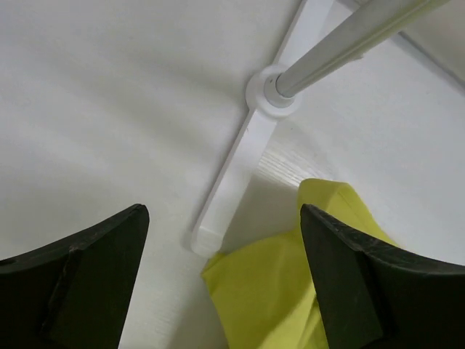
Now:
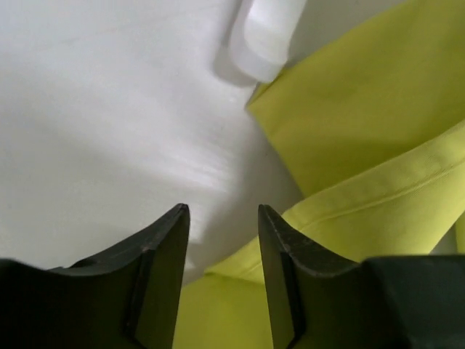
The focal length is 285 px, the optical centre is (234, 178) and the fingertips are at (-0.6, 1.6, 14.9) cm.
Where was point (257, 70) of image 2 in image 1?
[205, 253]
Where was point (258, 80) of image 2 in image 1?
[207, 257]
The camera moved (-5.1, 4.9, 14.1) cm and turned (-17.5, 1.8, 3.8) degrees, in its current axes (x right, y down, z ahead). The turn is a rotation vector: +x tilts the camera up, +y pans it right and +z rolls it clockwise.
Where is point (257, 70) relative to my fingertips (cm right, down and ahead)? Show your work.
Same point in image 1: (205, 253)
Lens distortion: small
Corrected for the turn = (205, 253) rotated by (17.5, -1.8, -3.8) degrees = (199, 166)
Parallax in y = 166 - 70 = 96 px
Pixels from centre = 166 - 178 = -12 px
Depth = (focal length · move down - pixels from centre · move ahead) / parallax = (285 · 4.9 - (-12) · 14.1) / 96 = (1396.5 - (-169.2)) / 96 = 1565.7 / 96 = 16.3 cm
Right of the camera = (x - centre x) · depth / focal length = (257 - 234) · 16.3 / 285 = 1.3 cm
Down from the camera = (y - centre y) · depth / focal length = (70 - 178) · 16.3 / 285 = -6.2 cm
From the fingertips = (right, down, depth) - fingertips = (1.3, -6.2, 16.3) - (-0.6, 1.6, 14.9) = (1.9, -7.8, 1.4) cm
Between the fingers? no
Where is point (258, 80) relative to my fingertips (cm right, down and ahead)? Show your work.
Same point in image 1: (207, 257)
Lens distortion: small
Corrected for the turn = (207, 257) rotated by (17.5, -1.8, -3.8) degrees = (201, 170)
Parallax in y = 170 - 80 = 90 px
Pixels from centre = 170 - 178 = -8 px
Depth = (focal length · move down - pixels from centre · move ahead) / parallax = (285 · 4.9 - (-8) · 14.1) / 90 = (1396.5 - (-112.8)) / 90 = 1509.3 / 90 = 16.8 cm
Right of the camera = (x - centre x) · depth / focal length = (258 - 234) · 16.8 / 285 = 1.4 cm
Down from the camera = (y - centre y) · depth / focal length = (80 - 178) · 16.8 / 285 = -5.8 cm
From the fingertips = (right, down, depth) - fingertips = (1.4, -5.8, 16.8) - (-0.6, 1.6, 14.9) = (2.0, -7.4, 1.9) cm
Between the fingers? no
